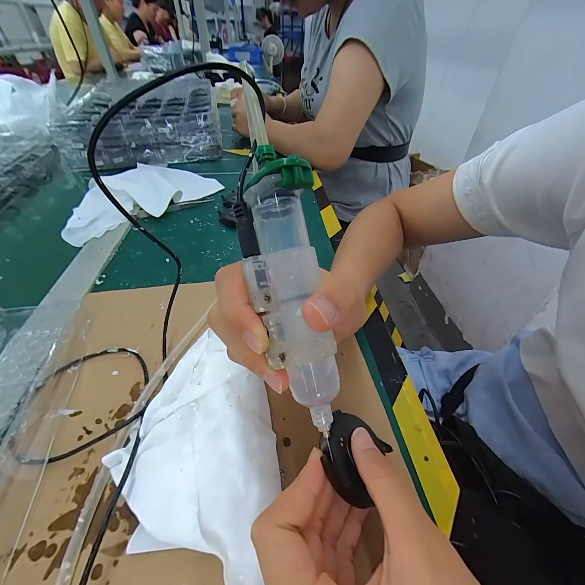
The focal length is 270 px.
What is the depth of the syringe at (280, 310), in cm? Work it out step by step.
Endpoints: (288, 155), (329, 460)
Actual size ≈ 15.1 cm
Size in the image = √((329 - 288)² + (460 - 155)²) = 308 px
Distance from the camera = focal length × actual size / size in the image = 270 × 15.1 / 308 = 13.2 cm
